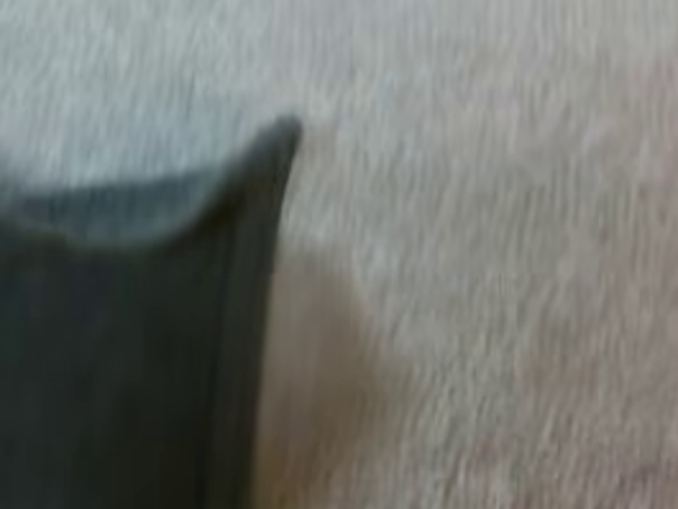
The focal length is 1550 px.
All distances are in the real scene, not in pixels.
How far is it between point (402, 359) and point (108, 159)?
7.5cm

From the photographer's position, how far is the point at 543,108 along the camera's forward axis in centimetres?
33.9

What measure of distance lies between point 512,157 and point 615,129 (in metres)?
0.023

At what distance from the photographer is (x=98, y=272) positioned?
313 millimetres

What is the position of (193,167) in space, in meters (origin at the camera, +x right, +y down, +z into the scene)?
(-0.031, -0.019, 0.330)

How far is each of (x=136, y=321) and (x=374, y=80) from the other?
2.97 inches

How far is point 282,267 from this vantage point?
32.7 cm

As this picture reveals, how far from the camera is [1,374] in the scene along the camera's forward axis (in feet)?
1.002

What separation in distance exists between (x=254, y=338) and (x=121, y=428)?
0.107ft

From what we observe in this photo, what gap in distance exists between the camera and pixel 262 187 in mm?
322

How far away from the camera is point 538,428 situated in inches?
12.57

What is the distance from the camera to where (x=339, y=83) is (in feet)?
1.108

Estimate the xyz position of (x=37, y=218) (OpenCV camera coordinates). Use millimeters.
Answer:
(-62, -7, 318)

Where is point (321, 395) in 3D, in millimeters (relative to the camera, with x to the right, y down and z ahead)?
(-4, 29, 319)

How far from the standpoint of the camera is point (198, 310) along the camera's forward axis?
1.031ft

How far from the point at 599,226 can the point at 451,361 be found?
4.3cm

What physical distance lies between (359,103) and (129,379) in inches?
3.12

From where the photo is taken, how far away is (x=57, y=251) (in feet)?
1.026
